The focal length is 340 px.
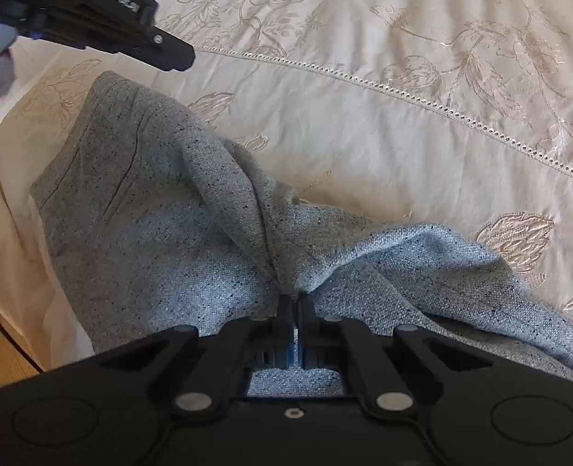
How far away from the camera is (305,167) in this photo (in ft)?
0.744

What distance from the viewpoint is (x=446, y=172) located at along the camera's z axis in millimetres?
198

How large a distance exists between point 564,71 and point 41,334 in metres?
0.524

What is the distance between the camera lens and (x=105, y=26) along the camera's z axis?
11.7 cm

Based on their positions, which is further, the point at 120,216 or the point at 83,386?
the point at 120,216

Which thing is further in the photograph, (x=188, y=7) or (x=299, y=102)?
(x=188, y=7)

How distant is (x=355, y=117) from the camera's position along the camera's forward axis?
230 mm

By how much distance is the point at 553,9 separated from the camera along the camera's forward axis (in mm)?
212

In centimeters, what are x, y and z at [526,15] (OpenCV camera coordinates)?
(23.1, -20.8, 21.7)

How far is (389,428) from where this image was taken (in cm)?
5.0

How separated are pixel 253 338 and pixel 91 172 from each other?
199 mm

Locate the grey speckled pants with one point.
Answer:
(148,203)

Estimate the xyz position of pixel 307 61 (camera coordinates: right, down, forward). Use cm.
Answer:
(1.7, -14.3, 26.1)

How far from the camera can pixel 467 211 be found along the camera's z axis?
0.613ft

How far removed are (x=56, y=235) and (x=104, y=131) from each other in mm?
87

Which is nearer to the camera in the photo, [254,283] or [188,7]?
[254,283]

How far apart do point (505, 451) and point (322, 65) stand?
276mm

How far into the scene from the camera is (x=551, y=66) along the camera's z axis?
0.194 meters
